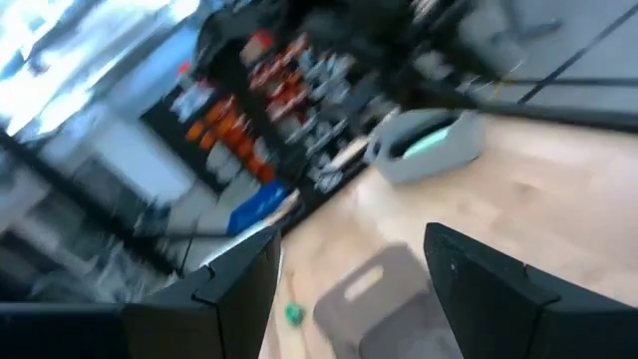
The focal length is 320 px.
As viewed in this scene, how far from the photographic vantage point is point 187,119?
2620 millimetres

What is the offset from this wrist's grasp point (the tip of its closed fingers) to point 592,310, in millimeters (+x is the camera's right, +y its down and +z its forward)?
(32, 2, -59)

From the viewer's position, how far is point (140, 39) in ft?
12.12

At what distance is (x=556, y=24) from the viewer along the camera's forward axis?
8.106 feet

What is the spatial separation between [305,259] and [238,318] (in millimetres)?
583

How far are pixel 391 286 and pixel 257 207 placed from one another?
7.793ft

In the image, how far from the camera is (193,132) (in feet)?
8.71

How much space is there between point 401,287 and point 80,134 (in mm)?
4917

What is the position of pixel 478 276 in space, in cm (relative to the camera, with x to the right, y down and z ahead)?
(3.7, 2.2, 7.5)

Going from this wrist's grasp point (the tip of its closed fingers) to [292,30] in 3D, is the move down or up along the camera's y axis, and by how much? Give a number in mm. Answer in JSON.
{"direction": "up", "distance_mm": 190}

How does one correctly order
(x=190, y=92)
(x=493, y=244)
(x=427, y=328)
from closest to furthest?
1. (x=427, y=328)
2. (x=493, y=244)
3. (x=190, y=92)

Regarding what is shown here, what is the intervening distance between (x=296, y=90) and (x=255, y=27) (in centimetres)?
189.3

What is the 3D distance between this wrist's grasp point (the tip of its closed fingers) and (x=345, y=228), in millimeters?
528

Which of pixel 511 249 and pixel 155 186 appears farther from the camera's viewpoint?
pixel 155 186

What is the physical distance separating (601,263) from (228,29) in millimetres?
525

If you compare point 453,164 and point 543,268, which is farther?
point 453,164

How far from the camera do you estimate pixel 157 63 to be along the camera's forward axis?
12.574 feet

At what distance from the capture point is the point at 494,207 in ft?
1.42

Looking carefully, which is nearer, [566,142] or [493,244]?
[493,244]

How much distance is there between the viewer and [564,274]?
12.40 inches

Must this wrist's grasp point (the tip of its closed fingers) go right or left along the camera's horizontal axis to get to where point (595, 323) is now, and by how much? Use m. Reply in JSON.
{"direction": "right", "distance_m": 0.030}

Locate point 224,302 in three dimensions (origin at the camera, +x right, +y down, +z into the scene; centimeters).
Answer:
(-1.8, 2.3, 6.1)

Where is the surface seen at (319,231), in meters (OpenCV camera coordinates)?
(-0.002, 0.107, 0.688)

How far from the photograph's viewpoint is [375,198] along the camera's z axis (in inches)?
25.33

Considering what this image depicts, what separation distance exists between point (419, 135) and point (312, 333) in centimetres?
39.4

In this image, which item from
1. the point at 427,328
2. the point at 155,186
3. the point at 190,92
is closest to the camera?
the point at 427,328

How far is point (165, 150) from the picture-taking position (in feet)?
13.62
